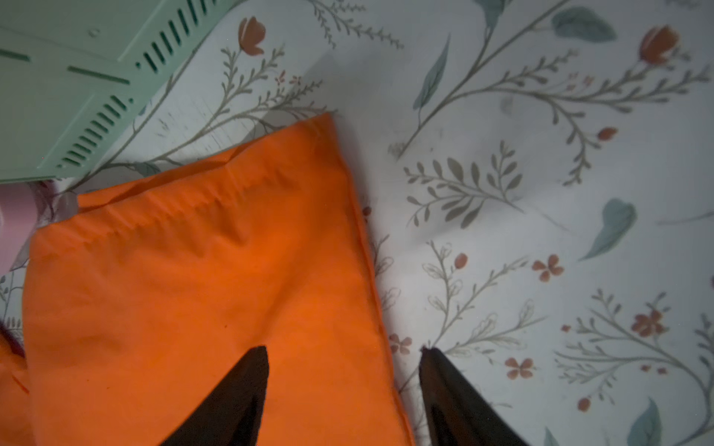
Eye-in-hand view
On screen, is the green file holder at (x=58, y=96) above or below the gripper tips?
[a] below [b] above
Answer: [b] above
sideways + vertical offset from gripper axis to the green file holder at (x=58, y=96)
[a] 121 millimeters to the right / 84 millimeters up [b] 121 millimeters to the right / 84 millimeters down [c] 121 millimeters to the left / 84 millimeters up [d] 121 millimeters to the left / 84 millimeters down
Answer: [c] 121 millimeters to the left / 84 millimeters up
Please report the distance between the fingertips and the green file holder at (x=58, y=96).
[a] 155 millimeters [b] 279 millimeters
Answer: [a] 155 millimeters
